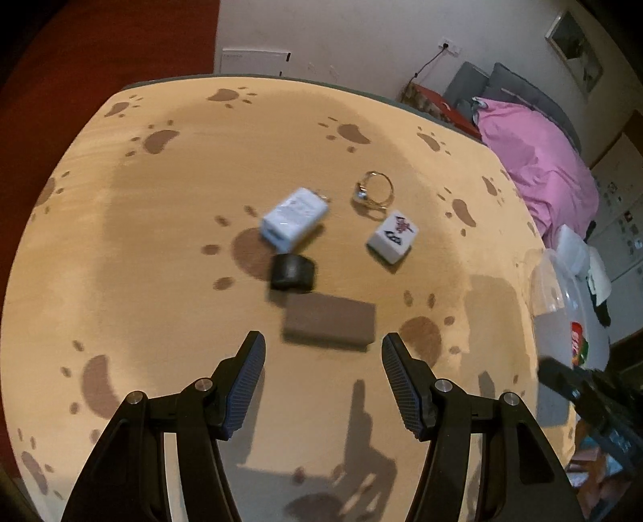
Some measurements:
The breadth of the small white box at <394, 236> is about 1 inch.
